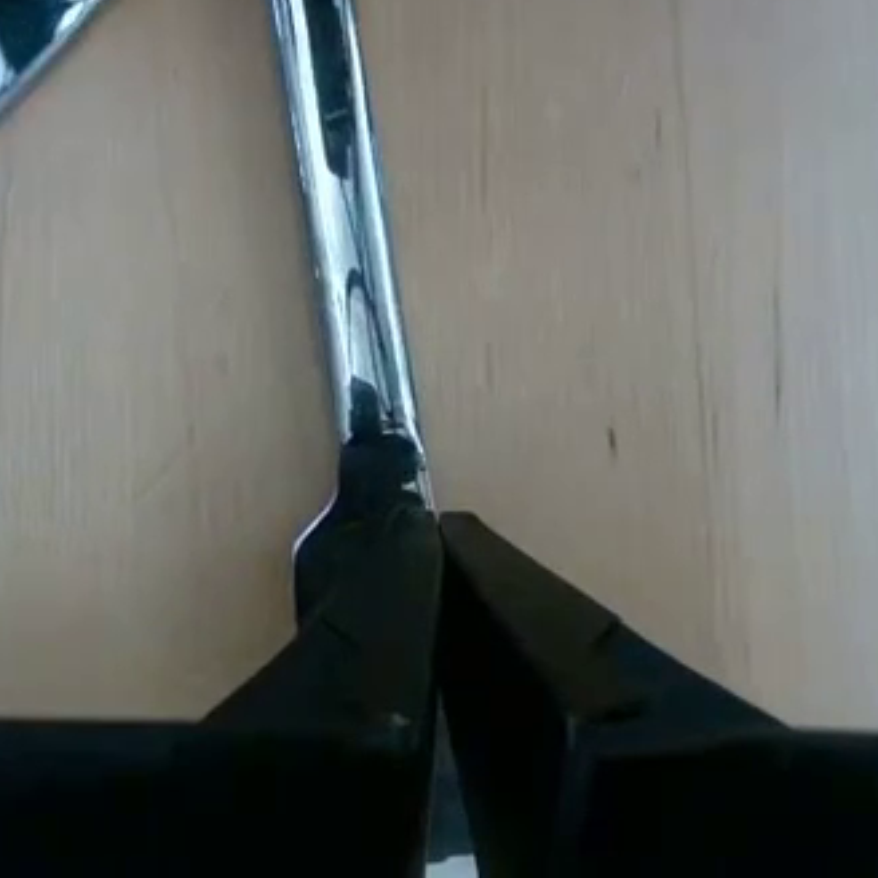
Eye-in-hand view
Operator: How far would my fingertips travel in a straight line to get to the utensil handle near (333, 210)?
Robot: 45 mm
